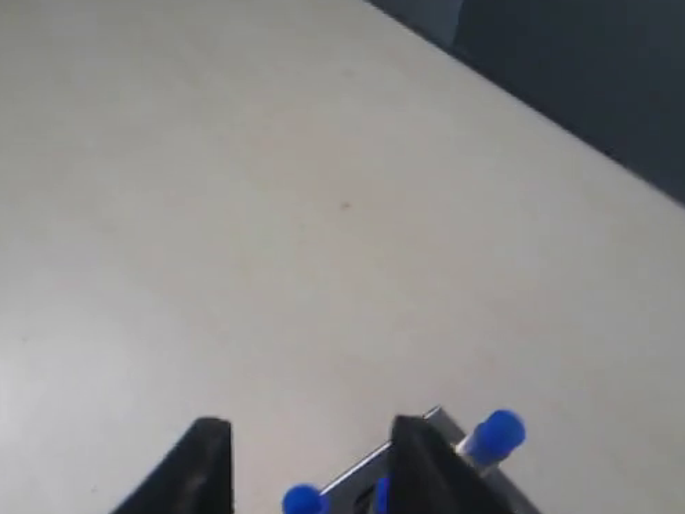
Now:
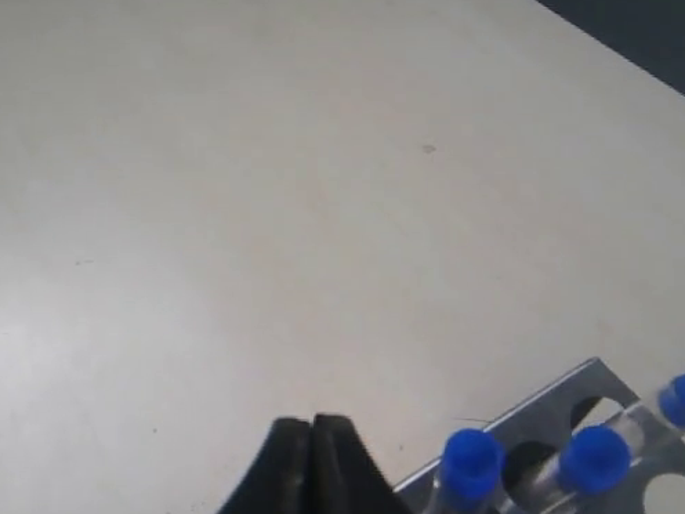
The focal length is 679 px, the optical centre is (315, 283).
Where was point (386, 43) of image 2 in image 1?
[305, 108]
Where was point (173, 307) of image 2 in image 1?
[108, 374]
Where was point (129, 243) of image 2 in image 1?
[68, 318]
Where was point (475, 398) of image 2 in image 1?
[378, 436]
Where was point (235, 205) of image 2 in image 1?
[165, 274]
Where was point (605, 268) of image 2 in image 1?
[497, 307]
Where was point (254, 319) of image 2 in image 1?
[182, 380]
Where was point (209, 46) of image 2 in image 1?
[142, 123]
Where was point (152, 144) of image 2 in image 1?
[90, 222]
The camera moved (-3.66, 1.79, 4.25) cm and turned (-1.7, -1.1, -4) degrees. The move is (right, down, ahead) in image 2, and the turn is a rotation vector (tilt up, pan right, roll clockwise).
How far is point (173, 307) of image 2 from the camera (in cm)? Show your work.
Same point in image 1: (108, 374)
Lens distortion: small
Corrected for the turn = (108, 374) rotated by (1.7, 1.1, 4) degrees = (118, 339)
Disparity in x = 118 - 173 = -55 px
Pixels from centre = 118 - 315 = -197 px
Depth = (focal length * move right - pixels from centre * move ahead) / disparity = (679 * (-3.66) - (-197) * 4.25) / (-55) = (-2485.14 - (-837.25)) / (-55) = -1647.89 / (-55) = 30.0 cm
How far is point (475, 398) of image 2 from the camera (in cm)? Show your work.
Same point in image 1: (378, 436)
Lens distortion: small
Corrected for the turn = (378, 436) rotated by (1.7, 1.1, 4) degrees = (381, 420)
Disparity in x = 381 - 475 = -94 px
Pixels from centre = 381 - 315 = 66 px
Depth = (focal length * move right - pixels from centre * move ahead) / disparity = (679 * (-3.66) - 66 * 4.25) / (-94) = (-2485.14 - 280.5) / (-94) = -2765.64 / (-94) = 29.4 cm
